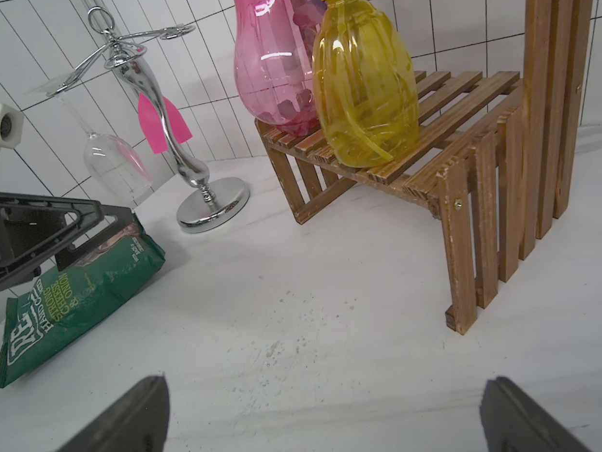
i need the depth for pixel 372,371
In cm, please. Close to 30.9 cm.
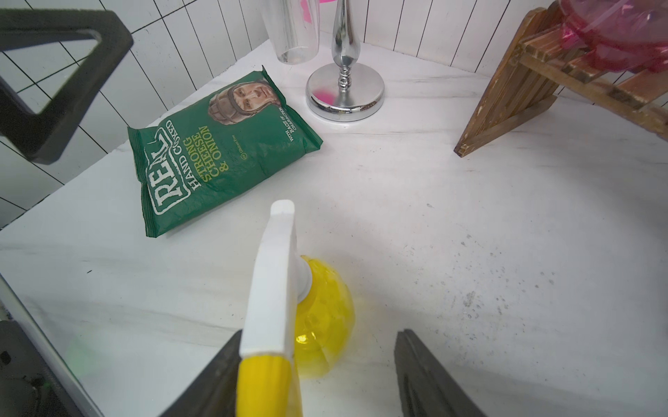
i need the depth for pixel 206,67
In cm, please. Close to 54.8 cm.
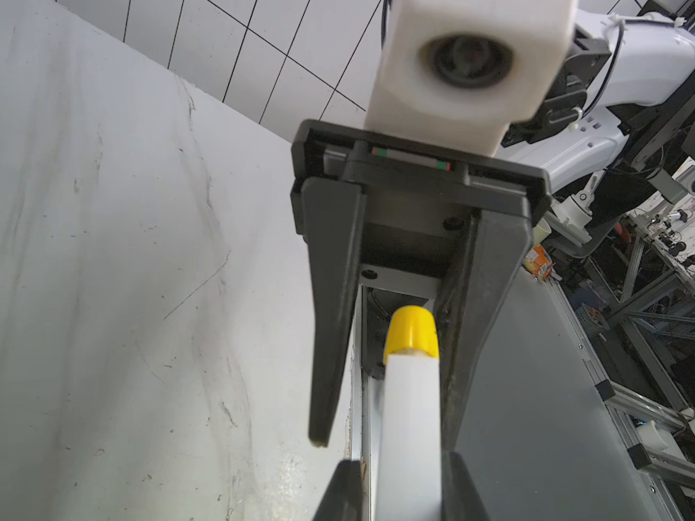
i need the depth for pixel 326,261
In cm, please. Close to 12.5 cm.
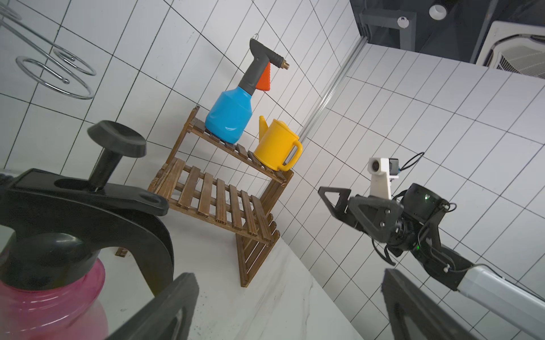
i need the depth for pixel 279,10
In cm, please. Close to 59.0 cm.
